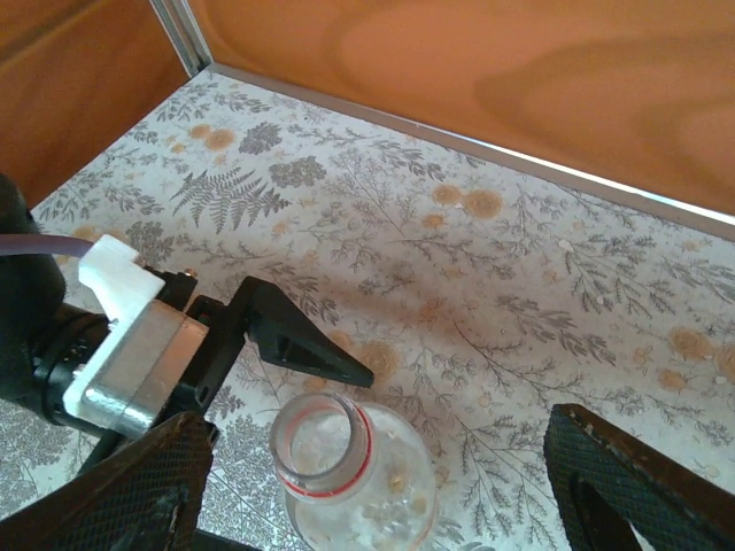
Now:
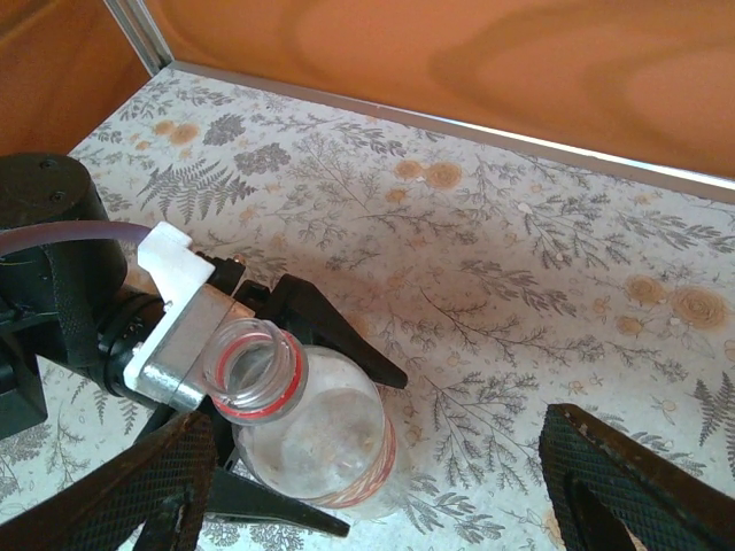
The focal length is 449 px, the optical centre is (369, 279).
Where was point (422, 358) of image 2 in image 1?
[452, 396]
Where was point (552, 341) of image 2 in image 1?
[589, 389]
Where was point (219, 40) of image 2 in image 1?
[261, 47]
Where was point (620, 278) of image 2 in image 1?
[664, 328]
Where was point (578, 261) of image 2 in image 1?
[619, 306]
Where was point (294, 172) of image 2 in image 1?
[329, 188]
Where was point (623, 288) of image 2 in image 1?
[666, 339]
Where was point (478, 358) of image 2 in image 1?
[510, 401]
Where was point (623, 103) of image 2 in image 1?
[676, 145]
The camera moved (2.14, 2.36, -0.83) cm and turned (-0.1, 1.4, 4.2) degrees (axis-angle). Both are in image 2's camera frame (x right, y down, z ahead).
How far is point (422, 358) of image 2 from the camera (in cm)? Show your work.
Same point in image 1: (452, 396)
Lens distortion: small
Corrected for the turn = (452, 396) rotated by (0.1, -1.4, -4.2) degrees = (449, 389)
Parallax in y = 389 − 358 = 31 px
Pixels from centre = 389 − 279 = 110 px
Depth = (focal length × move down − pixels from centre × move ahead) ÷ parallax = (449 × 2.36 − 110 × (-0.83)) ÷ 31 = (1059.64 − (-91.3)) ÷ 31 = 1150.94 ÷ 31 = 37.1 cm
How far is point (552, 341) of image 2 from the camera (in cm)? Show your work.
Same point in image 1: (589, 389)
Lens distortion: small
Corrected for the turn = (589, 389) rotated by (0.1, -1.4, -4.2) degrees = (583, 371)
Parallax in x = 583 − 552 = 31 px
Pixels from centre = 583 − 369 = 214 px
Depth = (focal length × move right − pixels from centre × move ahead) ÷ parallax = (449 × 2.14 − 214 × (-0.83)) ÷ 31 = (960.86 − (-177.62)) ÷ 31 = 1138.48 ÷ 31 = 36.7 cm
